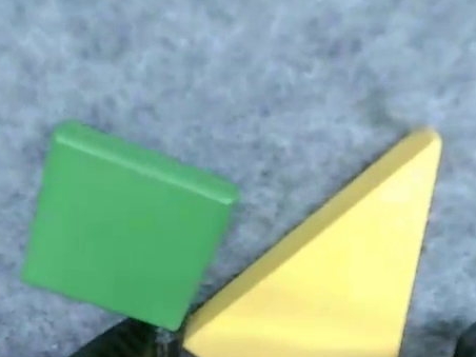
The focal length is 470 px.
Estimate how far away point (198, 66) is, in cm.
8.4
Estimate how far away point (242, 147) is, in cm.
9.2
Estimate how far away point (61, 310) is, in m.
0.116
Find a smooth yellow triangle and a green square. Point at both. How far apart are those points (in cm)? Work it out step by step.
Smooth yellow triangle: at (305, 328), depth ≈ 10.2 cm
Green square: at (130, 224), depth ≈ 8.9 cm
Offset across the image ≈ 4.2 cm
Depth offset = 10.2 - 8.9 = 1.3 cm
Total distance = sqrt(offset across the image^2 + depth offset^2) = sqrt(4.2^2 + 1.3^2) = 4.4 cm
